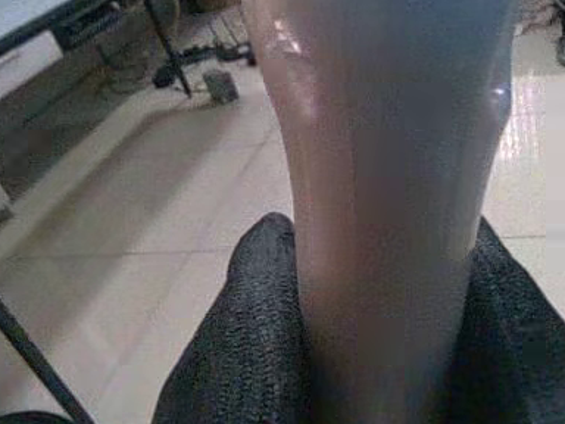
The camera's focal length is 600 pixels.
From where the picture was taken, the surface at (483, 326) is about 69 mm away.
The camera sees the surface at (268, 236) at a depth of 78 mm.
The direct distance between the surface at (293, 382) and the surface at (518, 286) works out to 30 mm.
Between the surface at (87, 402) and the surface at (433, 421), the one more in the foreground is the surface at (433, 421).
